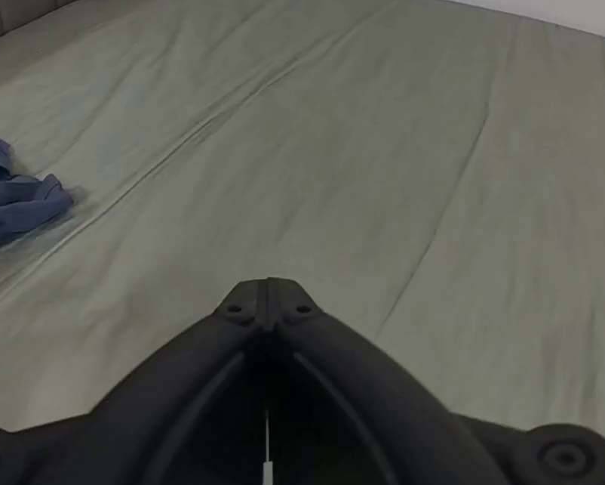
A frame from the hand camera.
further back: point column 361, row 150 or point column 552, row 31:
point column 552, row 31
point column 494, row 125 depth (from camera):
500 millimeters
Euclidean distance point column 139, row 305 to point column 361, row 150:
277 millimeters
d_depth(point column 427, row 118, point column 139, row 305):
185 millimeters
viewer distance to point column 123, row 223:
368 millimeters
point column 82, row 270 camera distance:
331 millimeters
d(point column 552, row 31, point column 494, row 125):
494 millimeters
